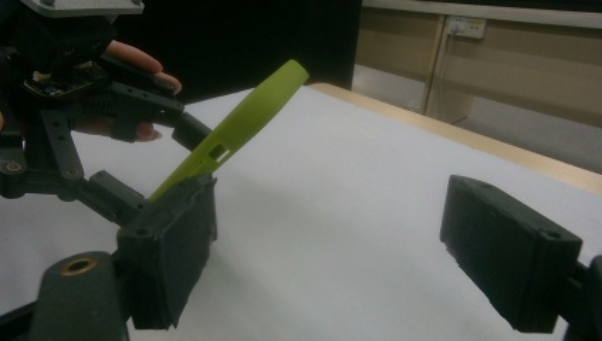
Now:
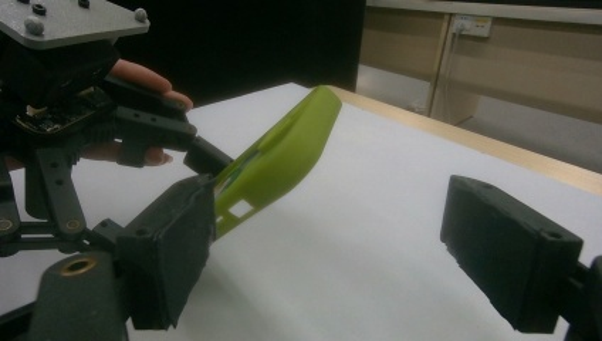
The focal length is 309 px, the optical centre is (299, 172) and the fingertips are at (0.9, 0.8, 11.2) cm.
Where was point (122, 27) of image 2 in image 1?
[120, 7]
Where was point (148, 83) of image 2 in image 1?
[141, 63]
